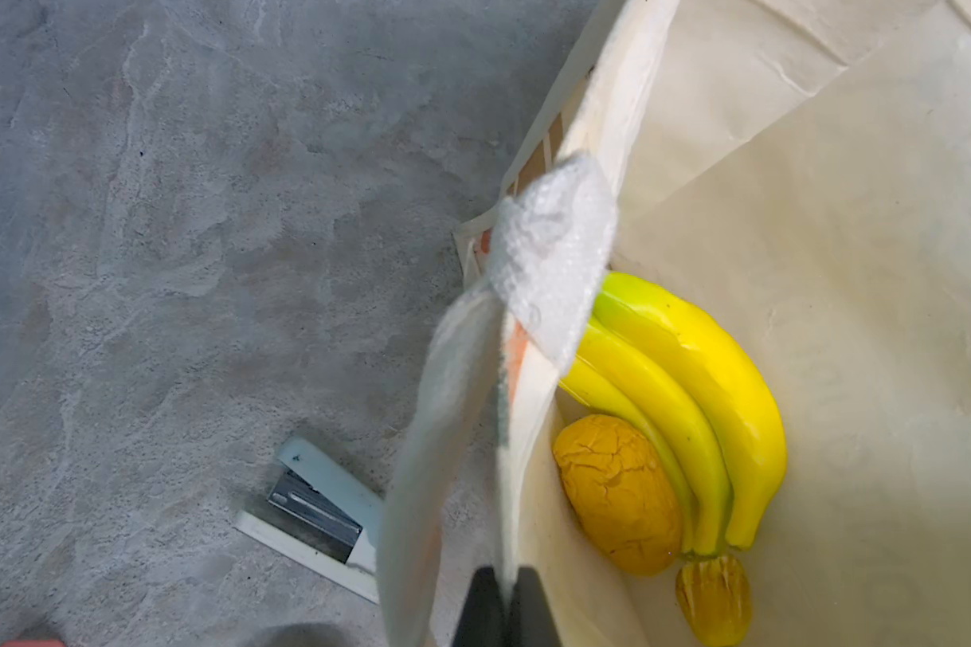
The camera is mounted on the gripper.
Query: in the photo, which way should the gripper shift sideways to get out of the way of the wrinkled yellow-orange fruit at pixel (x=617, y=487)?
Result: left
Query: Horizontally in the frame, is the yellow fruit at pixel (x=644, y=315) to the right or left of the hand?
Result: right
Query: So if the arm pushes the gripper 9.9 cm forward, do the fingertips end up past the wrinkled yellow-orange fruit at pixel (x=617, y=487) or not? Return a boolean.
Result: false
